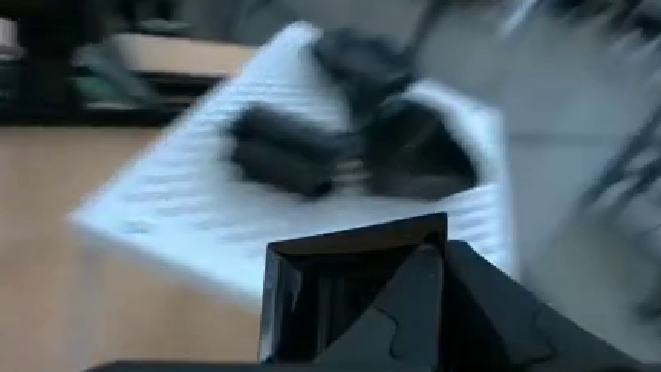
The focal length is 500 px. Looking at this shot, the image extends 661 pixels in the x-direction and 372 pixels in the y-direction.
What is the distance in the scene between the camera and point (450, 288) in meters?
0.09

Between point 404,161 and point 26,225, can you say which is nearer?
point 404,161

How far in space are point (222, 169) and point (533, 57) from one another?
14.795 feet

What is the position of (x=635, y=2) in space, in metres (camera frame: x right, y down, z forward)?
(2.554, -1.539, 3.821)

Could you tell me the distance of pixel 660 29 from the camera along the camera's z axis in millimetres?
3717

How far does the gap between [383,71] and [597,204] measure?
262.0 centimetres

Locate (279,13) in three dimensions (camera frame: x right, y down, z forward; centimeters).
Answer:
(-27.8, -96.6, 278.5)

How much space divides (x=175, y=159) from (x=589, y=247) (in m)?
2.38

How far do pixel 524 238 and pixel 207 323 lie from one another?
1.99m

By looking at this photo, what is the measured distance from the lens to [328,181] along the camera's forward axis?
27.8cm

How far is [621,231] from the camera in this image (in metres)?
2.44

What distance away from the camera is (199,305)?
36.5 centimetres

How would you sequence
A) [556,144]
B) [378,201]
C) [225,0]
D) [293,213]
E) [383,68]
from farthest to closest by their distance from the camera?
[556,144] > [225,0] > [383,68] > [378,201] > [293,213]

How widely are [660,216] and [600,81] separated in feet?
6.69

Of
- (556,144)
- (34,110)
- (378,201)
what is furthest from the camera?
(556,144)

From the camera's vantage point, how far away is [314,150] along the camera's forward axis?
0.26 m

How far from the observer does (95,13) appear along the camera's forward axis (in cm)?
40.7

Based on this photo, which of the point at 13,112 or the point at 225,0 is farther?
the point at 225,0

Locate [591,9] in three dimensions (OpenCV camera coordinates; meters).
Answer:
(2.295, -1.550, 4.071)

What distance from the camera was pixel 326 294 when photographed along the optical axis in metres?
0.13

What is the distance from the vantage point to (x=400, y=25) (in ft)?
11.19

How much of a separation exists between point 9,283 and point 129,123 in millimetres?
192

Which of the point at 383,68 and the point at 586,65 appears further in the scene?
the point at 586,65
